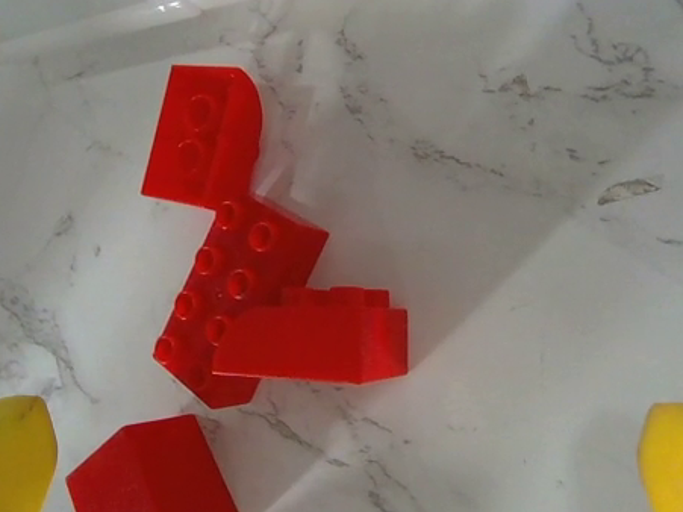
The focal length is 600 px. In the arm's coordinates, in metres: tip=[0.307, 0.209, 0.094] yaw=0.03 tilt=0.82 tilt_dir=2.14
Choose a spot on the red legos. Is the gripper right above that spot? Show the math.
Red legos: at (246, 288)
Spot straight below the gripper: (493, 400)
Gap right in the image ≈ -0.067 m
Gap up in the image ≈ 0.031 m
Image right, in the arm's axes = (cos(yaw), sin(yaw)) = (cos(0.03), sin(0.03)) = (1.000, 0.030)
Image up, in the arm's axes = (-sin(yaw), cos(yaw)) = (-0.030, 1.000)
Move = gap right × image right + gap up × image up = -0.067 × (1.000, 0.030) + 0.031 × (-0.030, 1.000) = (-0.068, 0.029) m
New position = tip + move = (0.307, 0.209) + (-0.068, 0.029) = (0.239, 0.238) m
Distance to move = √((-0.068)² + 0.029²) = 0.074 m
Lined up (within 0.02 m)? 0.074 ≥ 0.02, so no
